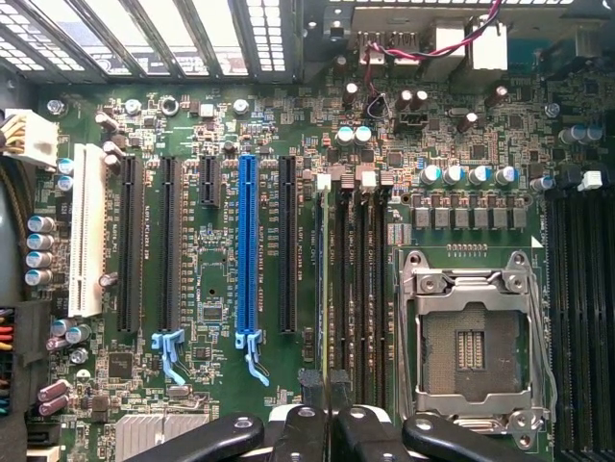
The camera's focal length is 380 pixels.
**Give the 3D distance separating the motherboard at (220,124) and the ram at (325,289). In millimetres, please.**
roughly 104 millimetres

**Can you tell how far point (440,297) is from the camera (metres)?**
roughly 0.193 metres

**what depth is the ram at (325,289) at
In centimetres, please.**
roughly 19.4 centimetres

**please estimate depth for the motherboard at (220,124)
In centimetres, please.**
roughly 20.4 centimetres

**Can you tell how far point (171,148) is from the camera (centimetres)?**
roughly 20.3 centimetres

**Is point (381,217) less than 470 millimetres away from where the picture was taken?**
yes

